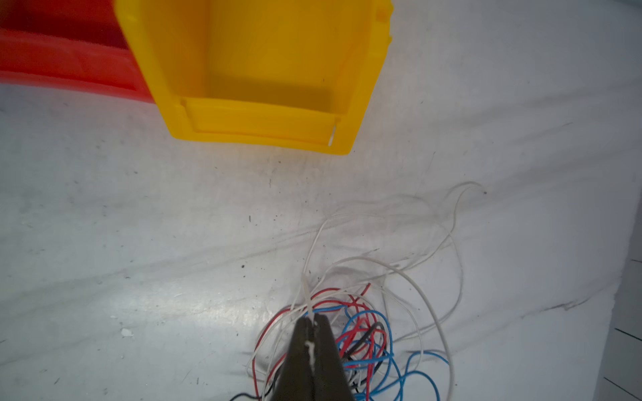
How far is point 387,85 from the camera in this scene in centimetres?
18.9

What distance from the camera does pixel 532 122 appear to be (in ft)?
0.68

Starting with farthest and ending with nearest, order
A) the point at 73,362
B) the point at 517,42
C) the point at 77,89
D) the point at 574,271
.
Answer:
the point at 574,271
the point at 517,42
the point at 73,362
the point at 77,89

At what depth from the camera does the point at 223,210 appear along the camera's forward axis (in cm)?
18.0

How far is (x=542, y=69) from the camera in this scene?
0.674 ft

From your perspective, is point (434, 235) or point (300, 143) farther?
point (434, 235)

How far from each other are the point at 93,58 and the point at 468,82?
0.896 feet

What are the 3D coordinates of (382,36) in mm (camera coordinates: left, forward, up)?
(-34, 109, 75)

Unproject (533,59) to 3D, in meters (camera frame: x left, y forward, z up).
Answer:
(-0.202, 0.204, 0.120)

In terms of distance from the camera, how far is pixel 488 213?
0.682ft

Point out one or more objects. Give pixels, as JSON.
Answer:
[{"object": "white cable", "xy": [304, 288]}]

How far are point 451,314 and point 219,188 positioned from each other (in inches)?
9.19

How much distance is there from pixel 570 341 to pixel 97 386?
43.6 centimetres

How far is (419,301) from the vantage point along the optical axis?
20.5 cm

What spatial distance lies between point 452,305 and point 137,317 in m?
0.27

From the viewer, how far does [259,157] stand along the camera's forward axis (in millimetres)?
181

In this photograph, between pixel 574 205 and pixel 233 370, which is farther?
pixel 574 205

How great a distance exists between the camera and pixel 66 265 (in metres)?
0.17
